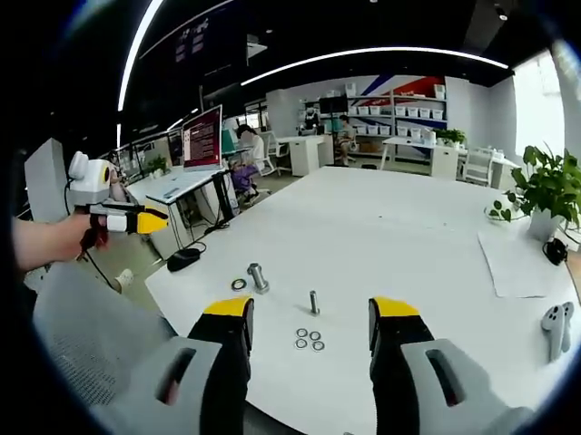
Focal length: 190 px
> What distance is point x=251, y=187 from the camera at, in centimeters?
278.5 cm
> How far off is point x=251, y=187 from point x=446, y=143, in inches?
133.1 in
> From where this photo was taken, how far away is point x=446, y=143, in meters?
2.478 m
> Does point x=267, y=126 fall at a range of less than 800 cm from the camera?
Yes
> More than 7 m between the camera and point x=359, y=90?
No
